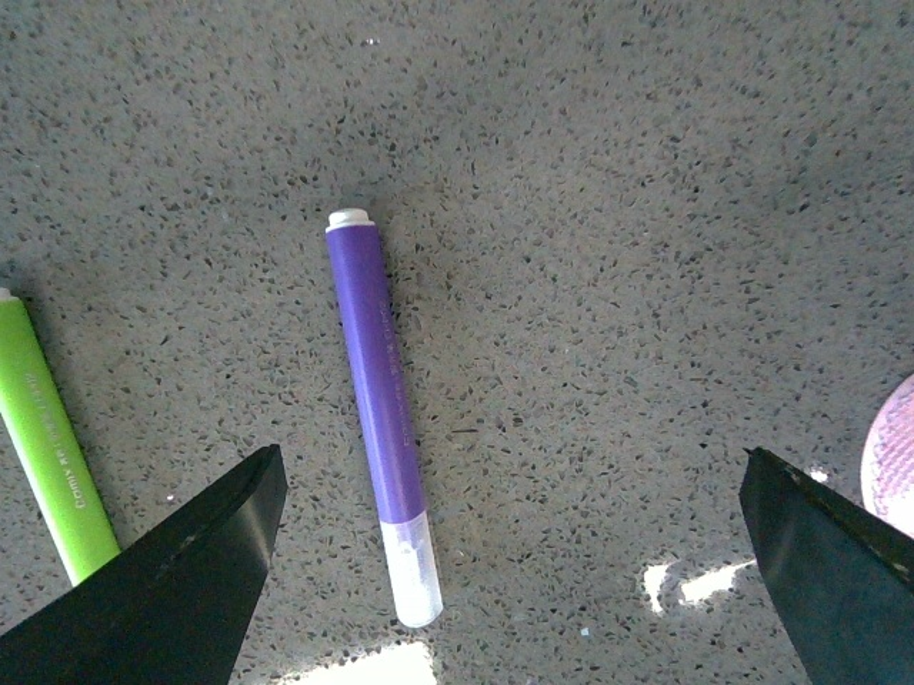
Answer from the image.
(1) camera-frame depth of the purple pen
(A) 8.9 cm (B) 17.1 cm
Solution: B
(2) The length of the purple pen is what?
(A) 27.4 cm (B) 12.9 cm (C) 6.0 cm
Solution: B
